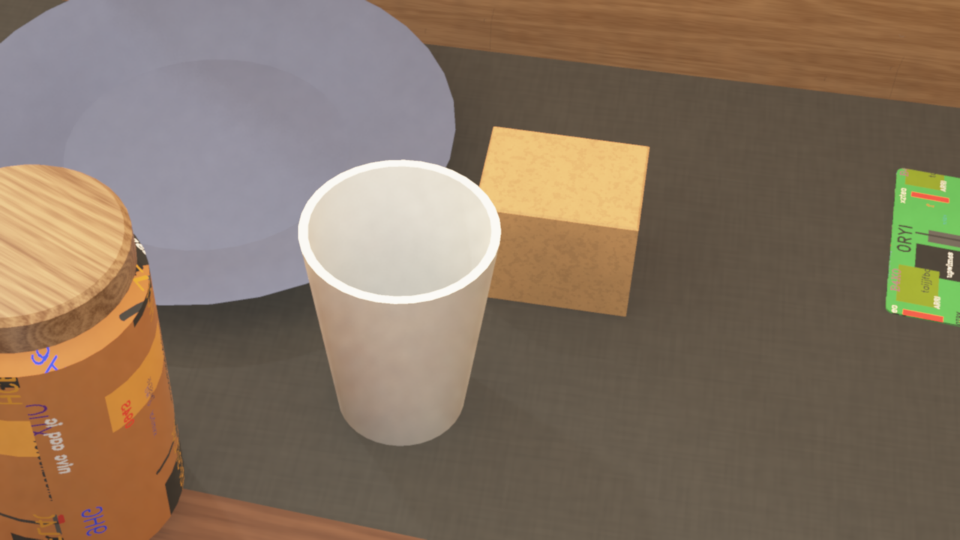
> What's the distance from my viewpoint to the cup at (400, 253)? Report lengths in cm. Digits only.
56.9
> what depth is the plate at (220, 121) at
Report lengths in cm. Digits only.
68.2
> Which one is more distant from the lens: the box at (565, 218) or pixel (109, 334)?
box at (565, 218)
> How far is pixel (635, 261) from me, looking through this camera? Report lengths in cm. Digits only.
63.8
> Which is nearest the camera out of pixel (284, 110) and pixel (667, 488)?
pixel (667, 488)
